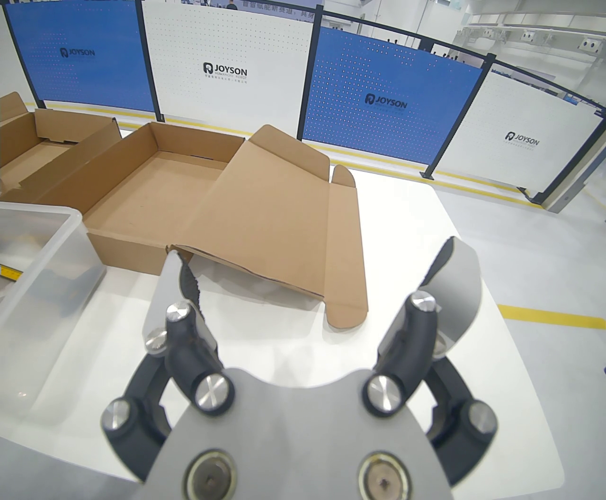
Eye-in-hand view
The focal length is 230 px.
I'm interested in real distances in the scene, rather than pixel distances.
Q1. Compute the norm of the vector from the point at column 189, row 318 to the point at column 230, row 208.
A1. 0.273 m.

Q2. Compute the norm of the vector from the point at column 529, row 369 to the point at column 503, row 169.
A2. 2.130 m.

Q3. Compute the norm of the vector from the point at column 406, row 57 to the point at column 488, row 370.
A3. 2.347 m.

